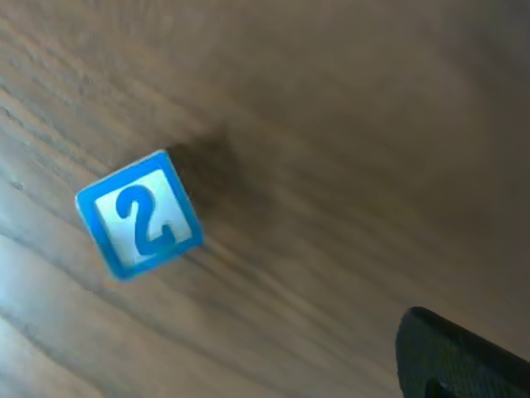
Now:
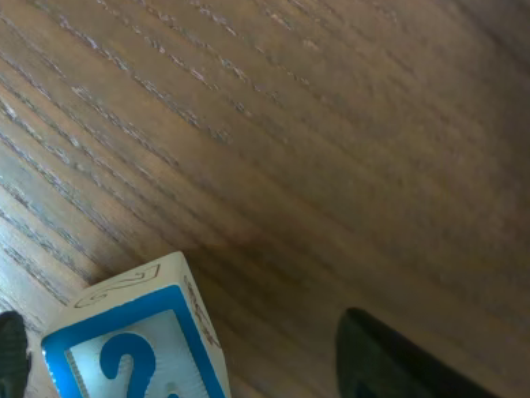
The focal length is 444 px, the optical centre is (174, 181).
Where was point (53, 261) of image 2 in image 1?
[71, 162]
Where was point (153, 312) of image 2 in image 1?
[151, 171]
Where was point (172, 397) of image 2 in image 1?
[165, 227]
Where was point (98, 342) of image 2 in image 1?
[115, 194]
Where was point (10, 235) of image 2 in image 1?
[37, 145]
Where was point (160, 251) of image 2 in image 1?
[147, 150]
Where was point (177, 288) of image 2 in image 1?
[164, 154]
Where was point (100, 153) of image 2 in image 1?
[100, 82]
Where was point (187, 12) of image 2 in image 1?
out of view
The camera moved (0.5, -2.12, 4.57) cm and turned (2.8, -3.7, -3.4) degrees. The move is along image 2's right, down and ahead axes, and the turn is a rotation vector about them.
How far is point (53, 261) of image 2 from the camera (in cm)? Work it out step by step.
Same point in image 1: (71, 162)
Lens distortion: small
Corrected for the turn = (71, 162) rotated by (-2.8, 3.7, 3.4) degrees = (102, 179)
Parallax in y = 179 - 261 = -82 px
Pixels from centre = 179 - 181 = -2 px
Depth = (focal length * move down - pixels from centre * move ahead) / parallax = (444 * (-2.12) - (-2) * 4.57) / (-82) = (-941.28 - (-9.14)) / (-82) = -932.14 / (-82) = 11.4 cm
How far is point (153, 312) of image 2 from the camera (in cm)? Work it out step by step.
Same point in image 1: (151, 171)
Lens distortion: small
Corrected for the turn = (151, 171) rotated by (-2.8, 3.7, 3.4) degrees = (180, 192)
Parallax in y = 192 - 312 = -120 px
Pixels from centre = 192 - 181 = 11 px
Depth = (focal length * move down - pixels from centre * move ahead) / parallax = (444 * (-2.12) - 11 * 4.57) / (-120) = (-941.28 - 50.27) / (-120) = -991.55 / (-120) = 8.3 cm
